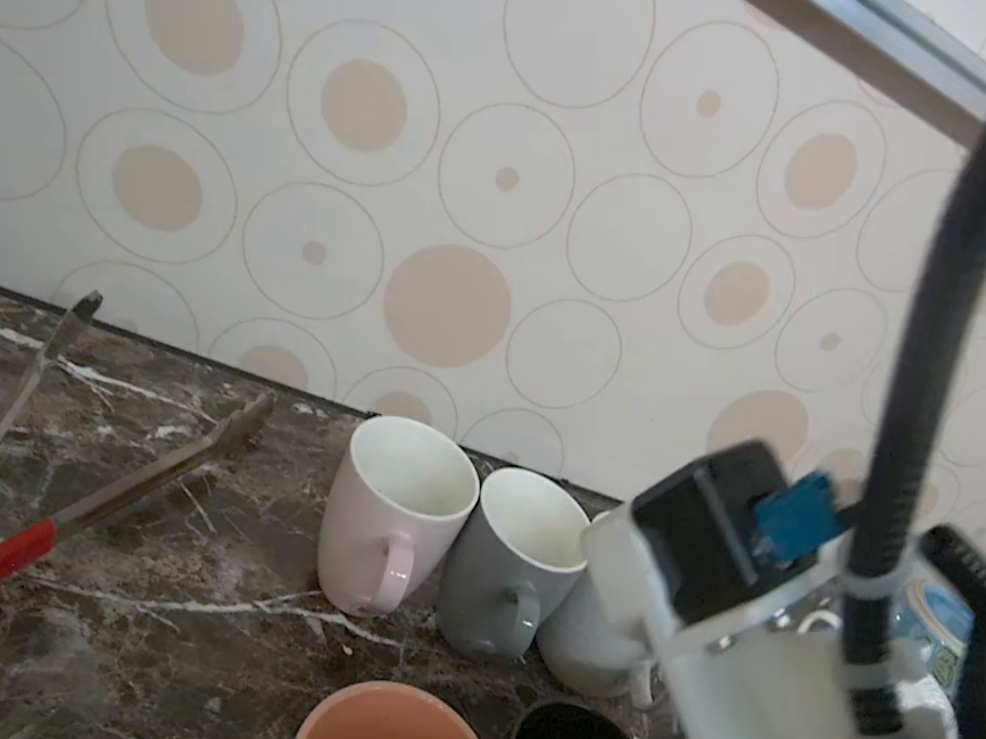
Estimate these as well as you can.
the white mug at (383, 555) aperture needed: 7.3 cm
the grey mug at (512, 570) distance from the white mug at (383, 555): 7.3 cm
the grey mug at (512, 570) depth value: 44.3 cm
